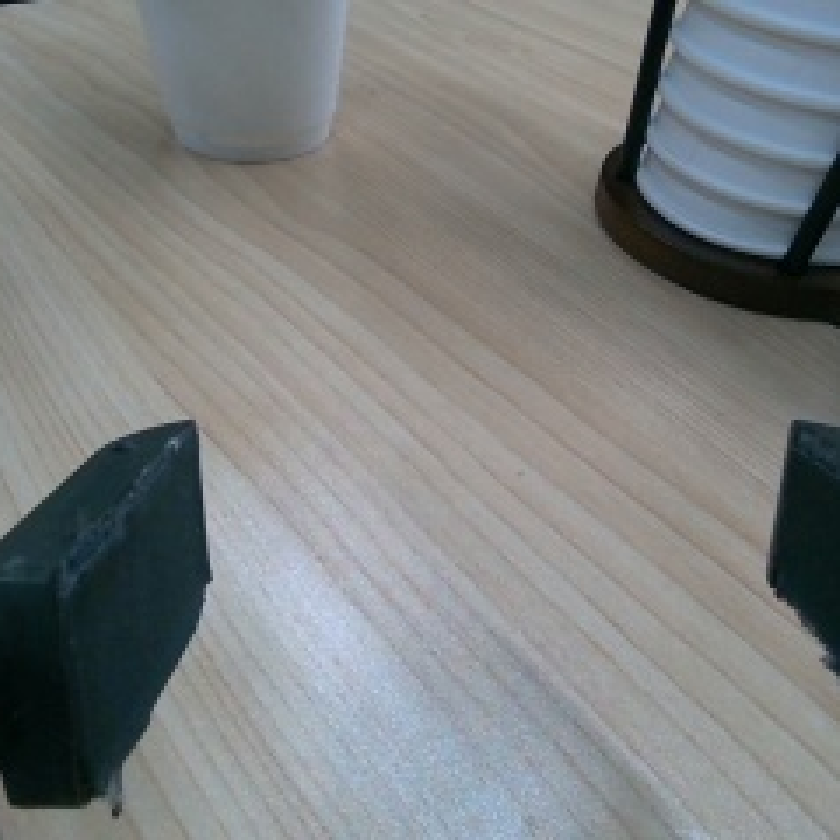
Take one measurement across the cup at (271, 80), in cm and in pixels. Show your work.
Real size ~ 6.0 cm
Edges: (159, 80), (337, 80)
Apparent size = 337 - 159 = 178 px
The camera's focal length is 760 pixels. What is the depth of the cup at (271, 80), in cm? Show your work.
Distance from the camera = focal length * real size / apparent size = 760 * 6.0 / 178 = 25.6 cm
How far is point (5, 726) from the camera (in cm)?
6.5
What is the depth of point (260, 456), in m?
0.167
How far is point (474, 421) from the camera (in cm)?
18.0
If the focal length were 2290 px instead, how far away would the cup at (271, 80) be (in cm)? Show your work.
Distance from the camera = focal length * real size / apparent size = 2290 * 6.0 / 178 = 77.2 cm
